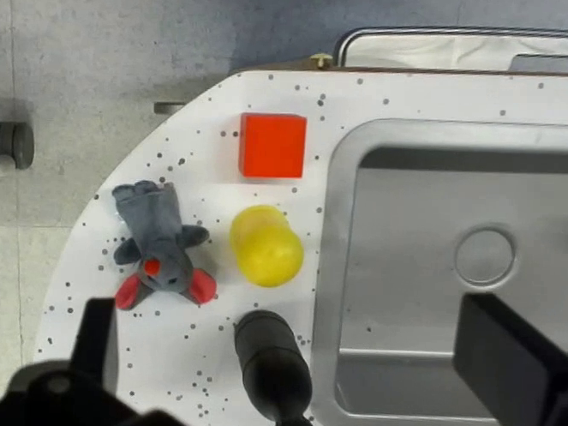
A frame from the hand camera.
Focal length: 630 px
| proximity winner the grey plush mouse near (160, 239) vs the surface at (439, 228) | The grey plush mouse near (160, 239). |
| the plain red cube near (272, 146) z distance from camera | 30.7 cm. |
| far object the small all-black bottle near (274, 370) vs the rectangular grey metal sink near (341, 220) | The rectangular grey metal sink. |
